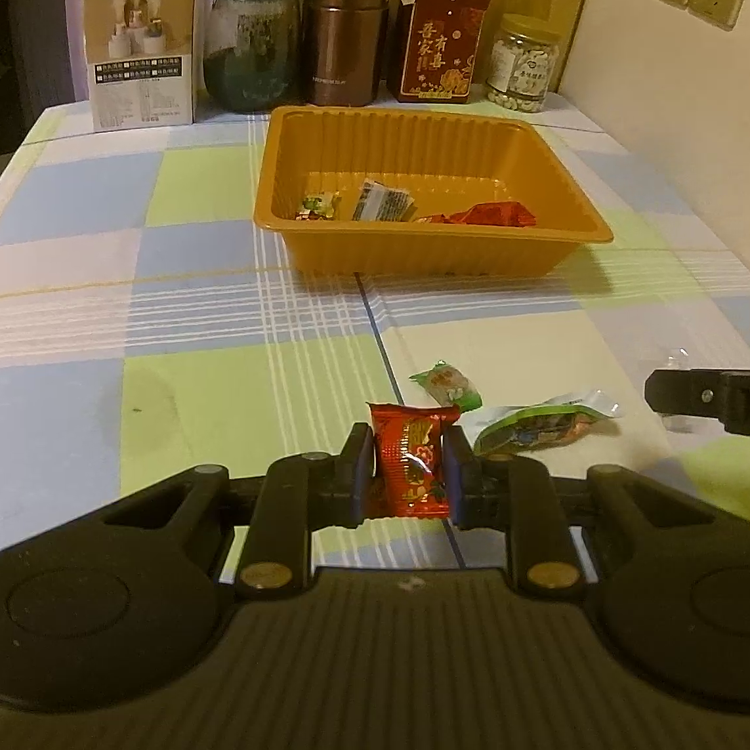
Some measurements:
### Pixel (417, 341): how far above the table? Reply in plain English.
It's 0.0 cm up.

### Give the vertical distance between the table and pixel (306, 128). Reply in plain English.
Its height is 4.3 cm.

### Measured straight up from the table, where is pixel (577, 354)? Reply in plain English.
It's 0.0 cm up.

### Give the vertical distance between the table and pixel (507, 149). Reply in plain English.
It's 3.7 cm up.

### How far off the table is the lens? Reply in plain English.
The camera is at 25.5 cm.

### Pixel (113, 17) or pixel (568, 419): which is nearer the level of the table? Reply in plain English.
It's pixel (568, 419).

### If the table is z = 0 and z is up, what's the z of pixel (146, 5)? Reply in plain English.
Its height is 15.9 cm.

